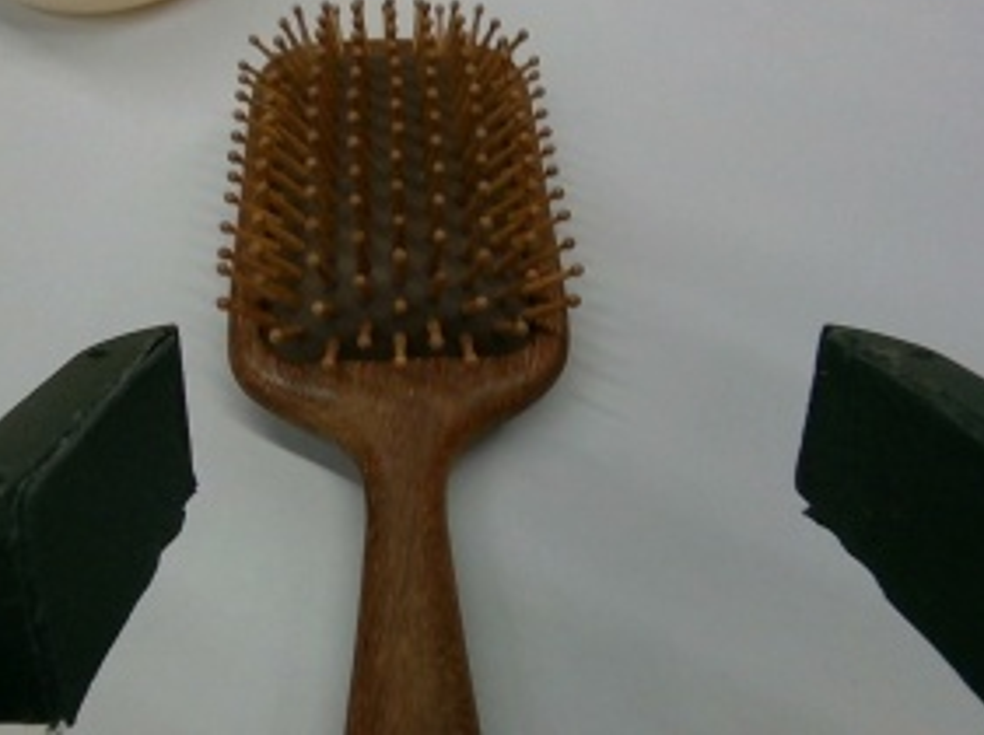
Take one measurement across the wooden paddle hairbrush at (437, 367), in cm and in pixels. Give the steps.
Physical size ~ 7.7 cm
Endpoints: (232, 367), (562, 367)
Apparent size = 562 - 232 = 330 px
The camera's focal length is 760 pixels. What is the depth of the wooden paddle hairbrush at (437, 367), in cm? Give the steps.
Depth = focal length * physical size / apparent size = 760 * 7.7 / 330 = 17.7 cm
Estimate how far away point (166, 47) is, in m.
0.26
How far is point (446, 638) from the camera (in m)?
0.15
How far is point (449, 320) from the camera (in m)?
0.18
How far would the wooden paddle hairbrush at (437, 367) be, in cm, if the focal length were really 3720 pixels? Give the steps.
Depth = focal length * physical size / apparent size = 3720 * 7.7 / 330 = 86.8 cm
